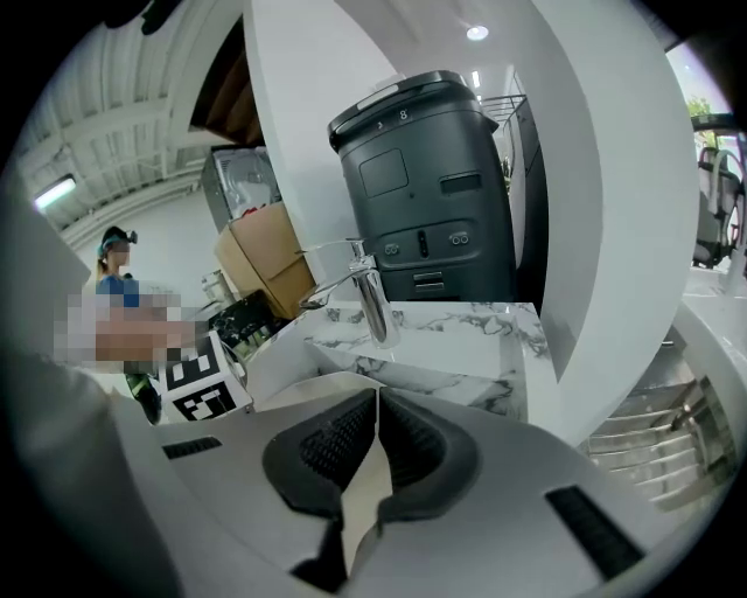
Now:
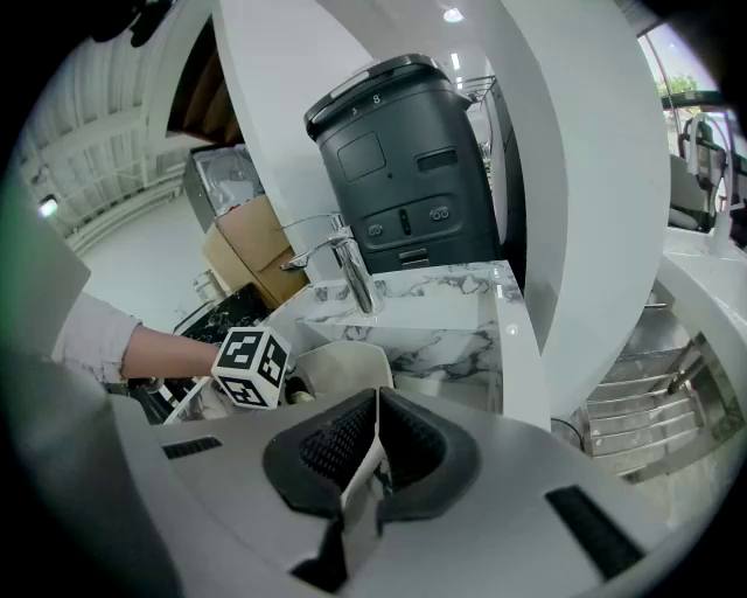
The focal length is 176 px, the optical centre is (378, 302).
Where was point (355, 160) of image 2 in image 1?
[377, 176]
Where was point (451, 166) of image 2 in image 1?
[474, 191]
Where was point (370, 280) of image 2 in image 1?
[387, 309]
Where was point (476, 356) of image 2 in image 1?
[493, 401]
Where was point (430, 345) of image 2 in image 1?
[446, 386]
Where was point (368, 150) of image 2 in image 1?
[391, 167]
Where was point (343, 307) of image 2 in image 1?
[356, 333]
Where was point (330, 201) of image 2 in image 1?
[348, 215]
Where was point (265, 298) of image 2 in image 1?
[273, 306]
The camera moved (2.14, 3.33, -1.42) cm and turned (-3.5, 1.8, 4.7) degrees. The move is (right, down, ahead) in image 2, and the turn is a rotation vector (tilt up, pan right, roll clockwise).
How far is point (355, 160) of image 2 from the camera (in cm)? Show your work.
In image 1: (377, 176)
Lens distortion: too large to triangulate
Depth ≈ 49.7 cm
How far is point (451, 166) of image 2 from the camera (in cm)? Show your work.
In image 1: (474, 191)
Lens distortion: too large to triangulate
Depth ≈ 42.0 cm
